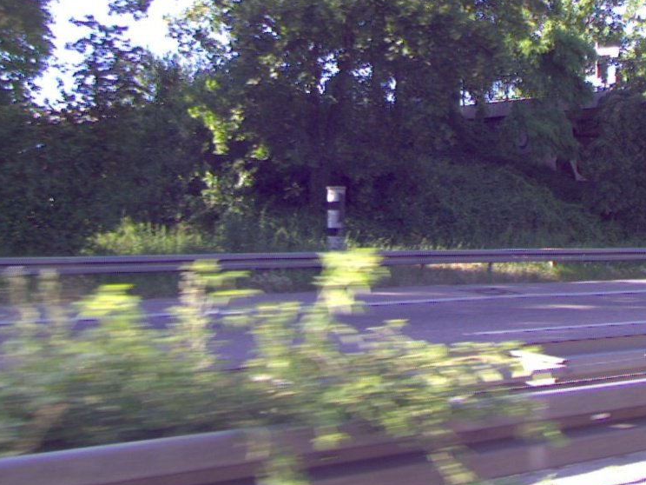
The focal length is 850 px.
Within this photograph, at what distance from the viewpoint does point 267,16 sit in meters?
21.3

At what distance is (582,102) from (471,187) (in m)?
8.24

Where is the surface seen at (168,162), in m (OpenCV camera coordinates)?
(-4.37, -2.19, 24.21)

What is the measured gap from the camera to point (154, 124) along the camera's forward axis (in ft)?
84.6

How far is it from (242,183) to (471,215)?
268 inches

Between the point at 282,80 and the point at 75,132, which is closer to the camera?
the point at 75,132

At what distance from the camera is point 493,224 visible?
2539 centimetres

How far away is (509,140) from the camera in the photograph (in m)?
27.2

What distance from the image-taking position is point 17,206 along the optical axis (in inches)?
718

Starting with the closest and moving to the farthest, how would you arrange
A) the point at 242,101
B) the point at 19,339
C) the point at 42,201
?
the point at 19,339, the point at 42,201, the point at 242,101

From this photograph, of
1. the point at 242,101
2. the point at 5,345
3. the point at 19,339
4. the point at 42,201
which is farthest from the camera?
the point at 242,101

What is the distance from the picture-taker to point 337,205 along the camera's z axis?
67.2 ft

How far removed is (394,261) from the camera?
19660 mm

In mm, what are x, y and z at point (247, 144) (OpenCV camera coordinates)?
(-1924, -2415, 21779)

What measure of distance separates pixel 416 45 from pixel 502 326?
26.0 ft

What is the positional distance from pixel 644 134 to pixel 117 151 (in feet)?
59.2

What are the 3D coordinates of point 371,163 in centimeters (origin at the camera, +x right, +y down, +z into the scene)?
(136, -213, 2388)

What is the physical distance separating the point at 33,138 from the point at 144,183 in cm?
539

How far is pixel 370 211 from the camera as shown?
24.1 metres

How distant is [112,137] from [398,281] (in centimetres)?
716

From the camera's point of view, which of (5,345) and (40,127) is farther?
(40,127)

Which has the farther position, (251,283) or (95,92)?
(95,92)

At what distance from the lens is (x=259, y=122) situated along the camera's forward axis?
2207 cm
